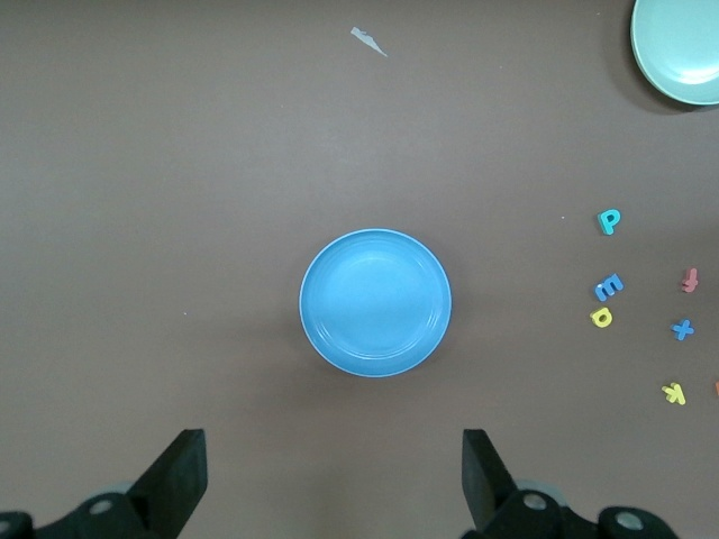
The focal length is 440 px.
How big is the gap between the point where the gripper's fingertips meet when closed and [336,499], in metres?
0.533

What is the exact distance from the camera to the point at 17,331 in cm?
58.4

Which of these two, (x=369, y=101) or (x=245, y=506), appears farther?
(x=245, y=506)

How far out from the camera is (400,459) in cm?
62.0

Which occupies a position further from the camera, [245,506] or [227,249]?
[245,506]

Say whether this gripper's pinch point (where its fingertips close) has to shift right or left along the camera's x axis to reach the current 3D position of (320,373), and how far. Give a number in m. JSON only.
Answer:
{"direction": "left", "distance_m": 0.048}

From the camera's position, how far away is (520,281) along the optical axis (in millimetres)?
591

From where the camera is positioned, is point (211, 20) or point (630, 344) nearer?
point (211, 20)

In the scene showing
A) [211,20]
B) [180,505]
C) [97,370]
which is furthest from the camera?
[97,370]

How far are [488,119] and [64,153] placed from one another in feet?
1.796

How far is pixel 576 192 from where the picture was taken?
0.577 meters

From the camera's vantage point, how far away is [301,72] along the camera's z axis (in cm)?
54.9

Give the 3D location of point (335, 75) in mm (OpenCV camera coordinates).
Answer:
(-35, -252, 550)

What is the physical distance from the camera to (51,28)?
534 millimetres

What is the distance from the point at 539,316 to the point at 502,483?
0.526 meters

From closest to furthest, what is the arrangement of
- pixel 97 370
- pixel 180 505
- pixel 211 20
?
1. pixel 180 505
2. pixel 211 20
3. pixel 97 370

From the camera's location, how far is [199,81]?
0.547m

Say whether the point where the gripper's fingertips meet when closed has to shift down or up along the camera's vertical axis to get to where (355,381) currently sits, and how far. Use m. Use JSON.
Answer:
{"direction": "down", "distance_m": 0.086}

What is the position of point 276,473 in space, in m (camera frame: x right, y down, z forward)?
(-0.123, 0.284, 0.619)

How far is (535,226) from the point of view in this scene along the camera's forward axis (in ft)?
1.907

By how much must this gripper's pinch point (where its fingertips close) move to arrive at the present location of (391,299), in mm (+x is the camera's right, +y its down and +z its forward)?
(48, -29, 418)

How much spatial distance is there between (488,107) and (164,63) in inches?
16.31

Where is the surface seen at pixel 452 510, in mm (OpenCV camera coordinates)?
(131, 346, 633)

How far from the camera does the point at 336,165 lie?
0.565 metres

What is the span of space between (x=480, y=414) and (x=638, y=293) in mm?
276

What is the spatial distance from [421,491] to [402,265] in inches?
13.07

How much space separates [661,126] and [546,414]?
16.51 inches
